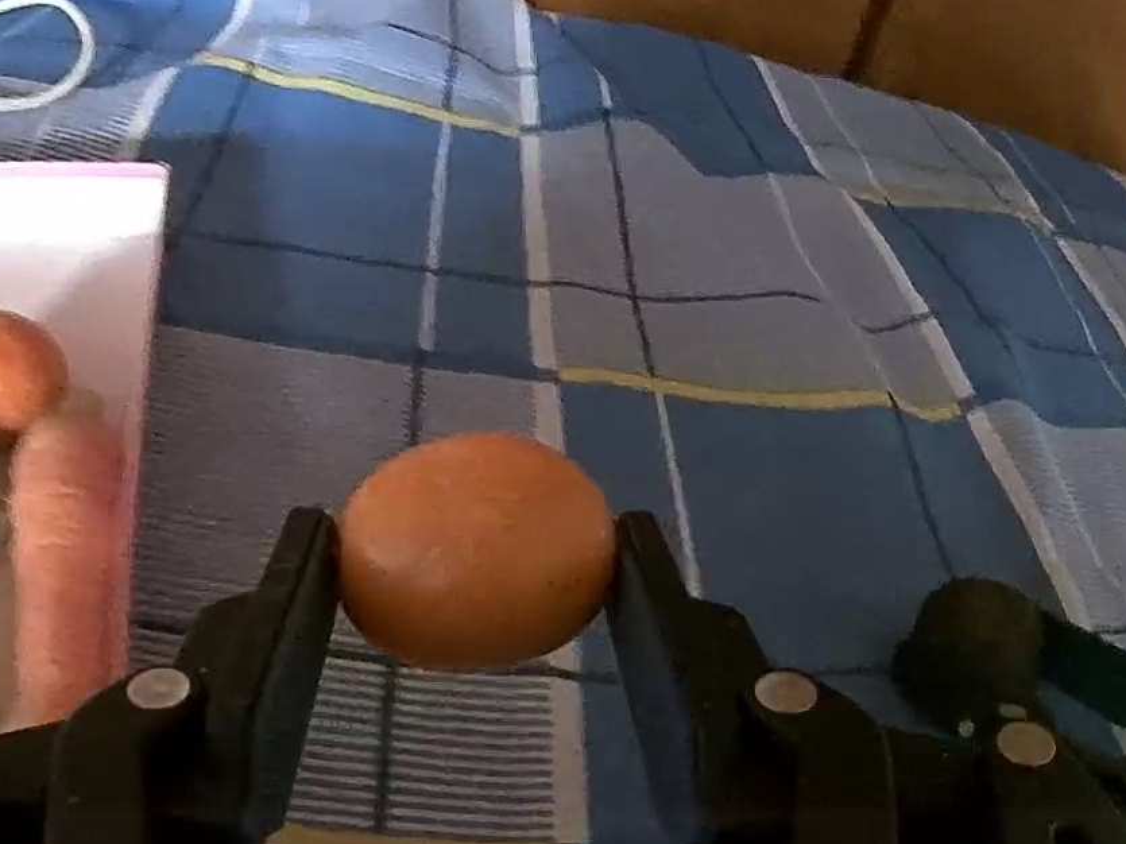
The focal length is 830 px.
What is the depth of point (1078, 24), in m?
0.490
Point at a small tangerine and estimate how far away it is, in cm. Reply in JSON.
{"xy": [0, 375], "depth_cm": 18.6}
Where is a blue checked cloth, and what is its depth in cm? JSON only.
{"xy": [813, 318], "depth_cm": 30.9}
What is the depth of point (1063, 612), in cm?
20.0
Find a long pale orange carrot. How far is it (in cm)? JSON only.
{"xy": [72, 575], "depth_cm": 15.6}
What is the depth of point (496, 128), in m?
0.381
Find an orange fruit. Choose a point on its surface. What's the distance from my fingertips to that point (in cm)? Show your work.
Where the fingertips would meet: pixel (464, 529), depth: about 13.1 cm
Orange fruit: pixel (479, 550), depth: about 10.1 cm
Forward = object depth - fingertip depth = 10.1 - 13.1 = -3.0 cm
Right of the fingertips: about 0.2 cm
Down from the fingertips: about -0.5 cm
Straight-line distance = sqrt(forward^2 + right^2 + down^2) = sqrt((-3.0)^2 + 0.2^2 + (-0.5)^2) = 3.0 cm
